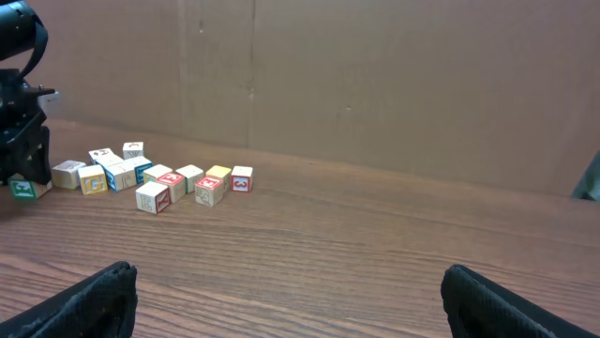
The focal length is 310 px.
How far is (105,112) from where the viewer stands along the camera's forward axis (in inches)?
26.20

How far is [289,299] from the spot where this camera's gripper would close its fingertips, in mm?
235

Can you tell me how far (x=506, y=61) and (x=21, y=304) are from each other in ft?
2.357

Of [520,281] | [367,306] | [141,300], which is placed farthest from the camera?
[520,281]

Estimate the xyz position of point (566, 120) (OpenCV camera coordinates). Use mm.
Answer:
(482, -84, 539)

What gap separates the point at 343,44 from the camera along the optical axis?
21.12 inches

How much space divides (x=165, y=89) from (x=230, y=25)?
190mm

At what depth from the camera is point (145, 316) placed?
273mm

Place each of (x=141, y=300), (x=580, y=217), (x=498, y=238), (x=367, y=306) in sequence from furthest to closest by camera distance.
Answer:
1. (x=580, y=217)
2. (x=498, y=238)
3. (x=367, y=306)
4. (x=141, y=300)

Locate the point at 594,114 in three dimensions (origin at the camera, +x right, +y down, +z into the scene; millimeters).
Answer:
(522, -94, 529)

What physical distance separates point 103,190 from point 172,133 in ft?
0.800

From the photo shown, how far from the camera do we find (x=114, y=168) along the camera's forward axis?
0.446 metres

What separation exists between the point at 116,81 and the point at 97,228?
15.26 inches

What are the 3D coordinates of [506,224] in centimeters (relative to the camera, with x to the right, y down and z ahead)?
(33.5, 9.1, 48.2)

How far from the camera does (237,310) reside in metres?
0.289

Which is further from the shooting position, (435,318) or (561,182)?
(561,182)

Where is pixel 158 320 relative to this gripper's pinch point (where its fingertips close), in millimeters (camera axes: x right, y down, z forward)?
(-124, 102, 176)

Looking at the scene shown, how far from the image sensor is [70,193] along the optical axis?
42.7 centimetres

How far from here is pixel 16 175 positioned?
39.3 cm

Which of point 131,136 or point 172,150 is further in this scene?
point 131,136

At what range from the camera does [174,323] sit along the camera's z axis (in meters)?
0.270

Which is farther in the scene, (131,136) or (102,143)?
(131,136)

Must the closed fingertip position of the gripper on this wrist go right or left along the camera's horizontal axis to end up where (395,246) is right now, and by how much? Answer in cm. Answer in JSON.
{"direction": "right", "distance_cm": 13.0}

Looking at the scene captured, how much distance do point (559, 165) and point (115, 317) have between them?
0.739 metres

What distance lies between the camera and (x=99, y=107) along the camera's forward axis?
663mm

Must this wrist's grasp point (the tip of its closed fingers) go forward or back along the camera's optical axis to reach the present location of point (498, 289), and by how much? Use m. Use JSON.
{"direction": "back", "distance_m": 0.019}

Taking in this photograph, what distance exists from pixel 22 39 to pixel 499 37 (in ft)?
2.182
